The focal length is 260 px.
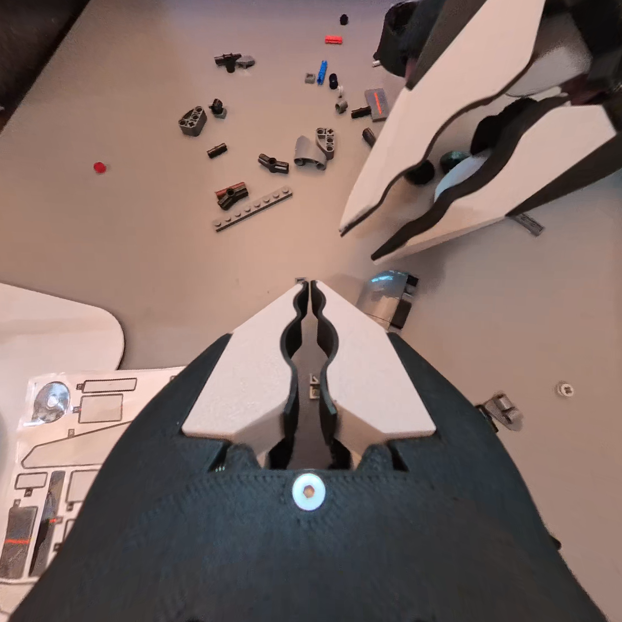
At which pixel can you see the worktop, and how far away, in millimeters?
(134,252), 190 millimeters

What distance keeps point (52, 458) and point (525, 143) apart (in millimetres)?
285

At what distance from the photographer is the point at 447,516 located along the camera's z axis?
0.05 m

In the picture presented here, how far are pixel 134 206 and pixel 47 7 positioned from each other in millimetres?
220

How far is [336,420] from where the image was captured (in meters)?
0.07

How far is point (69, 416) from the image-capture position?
0.517 feet

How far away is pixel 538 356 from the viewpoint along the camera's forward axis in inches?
6.64

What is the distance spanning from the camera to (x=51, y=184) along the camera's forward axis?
0.20m

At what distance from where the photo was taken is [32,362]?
167 millimetres

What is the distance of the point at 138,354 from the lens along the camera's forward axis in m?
0.17

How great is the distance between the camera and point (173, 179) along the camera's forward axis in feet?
0.67

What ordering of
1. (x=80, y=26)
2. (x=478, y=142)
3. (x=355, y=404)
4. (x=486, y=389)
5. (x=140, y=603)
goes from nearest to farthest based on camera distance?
(x=140, y=603) → (x=355, y=404) → (x=478, y=142) → (x=486, y=389) → (x=80, y=26)

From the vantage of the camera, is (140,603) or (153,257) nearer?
(140,603)

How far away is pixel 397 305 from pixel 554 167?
0.09 m

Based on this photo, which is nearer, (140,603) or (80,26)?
(140,603)

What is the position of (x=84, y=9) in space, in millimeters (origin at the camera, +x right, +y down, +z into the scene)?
(-226, -300, 260)

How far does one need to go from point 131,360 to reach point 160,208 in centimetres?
11.4

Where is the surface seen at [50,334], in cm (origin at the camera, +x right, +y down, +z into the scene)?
(-17.1, 1.5, 17.1)
